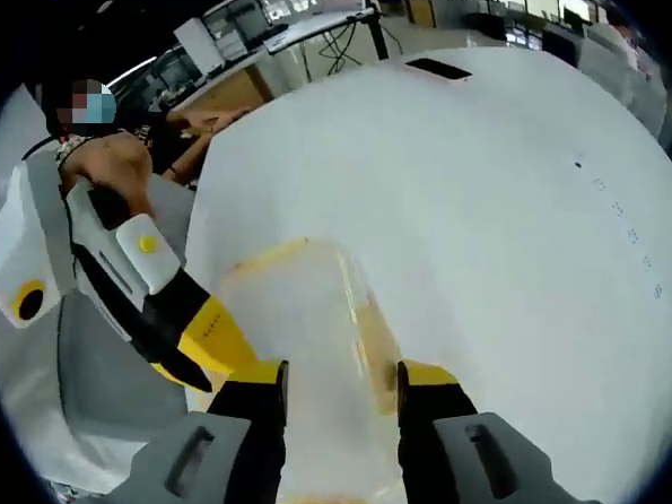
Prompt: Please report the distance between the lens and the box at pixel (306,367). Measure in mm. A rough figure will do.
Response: I'd say 193 millimeters.

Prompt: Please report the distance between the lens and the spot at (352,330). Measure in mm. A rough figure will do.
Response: I'd say 197 millimeters.

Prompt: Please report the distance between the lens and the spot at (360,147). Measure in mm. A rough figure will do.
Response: I'd say 301 millimeters.

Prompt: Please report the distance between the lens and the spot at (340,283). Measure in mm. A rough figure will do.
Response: I'd say 221 millimeters.

